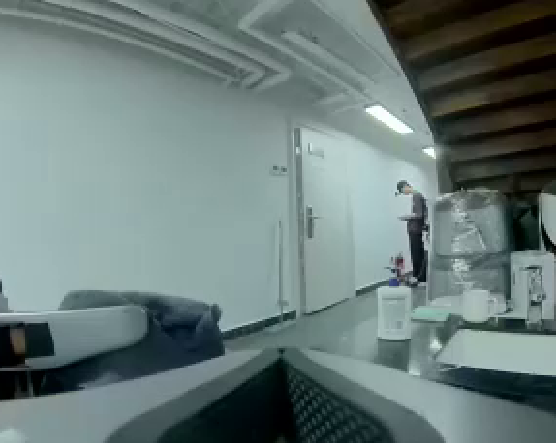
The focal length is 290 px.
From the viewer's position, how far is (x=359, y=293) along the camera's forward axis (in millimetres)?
3598

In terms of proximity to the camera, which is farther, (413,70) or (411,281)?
(411,281)

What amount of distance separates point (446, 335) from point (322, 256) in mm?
2391

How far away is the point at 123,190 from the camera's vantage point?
71.76 inches

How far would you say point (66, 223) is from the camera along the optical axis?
1577 millimetres

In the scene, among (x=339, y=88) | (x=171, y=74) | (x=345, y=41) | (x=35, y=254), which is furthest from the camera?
(x=339, y=88)

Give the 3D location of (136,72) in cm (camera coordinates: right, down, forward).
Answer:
(-104.9, -108.4, 189.3)

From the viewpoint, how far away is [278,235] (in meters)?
2.743

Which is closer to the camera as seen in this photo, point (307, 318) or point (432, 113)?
point (432, 113)

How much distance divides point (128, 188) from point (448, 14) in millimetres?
2421

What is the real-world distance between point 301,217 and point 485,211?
170.7cm

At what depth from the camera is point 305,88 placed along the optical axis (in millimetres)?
3041

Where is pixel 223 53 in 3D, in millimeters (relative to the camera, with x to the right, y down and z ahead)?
(-425, -1288, 2032)

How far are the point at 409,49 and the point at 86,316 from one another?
2.336 meters

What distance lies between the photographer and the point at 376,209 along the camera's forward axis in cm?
405.8

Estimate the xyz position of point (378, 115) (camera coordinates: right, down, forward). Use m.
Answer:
(1.204, -1.273, 3.257)

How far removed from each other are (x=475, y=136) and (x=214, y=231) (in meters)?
2.384

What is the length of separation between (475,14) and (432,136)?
1.104m

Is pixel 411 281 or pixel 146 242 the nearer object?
pixel 146 242

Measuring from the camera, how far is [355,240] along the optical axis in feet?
11.855

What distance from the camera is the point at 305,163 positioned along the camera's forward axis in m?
3.027

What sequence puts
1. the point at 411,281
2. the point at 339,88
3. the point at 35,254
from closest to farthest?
the point at 35,254 → the point at 339,88 → the point at 411,281

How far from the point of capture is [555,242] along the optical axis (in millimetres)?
1241
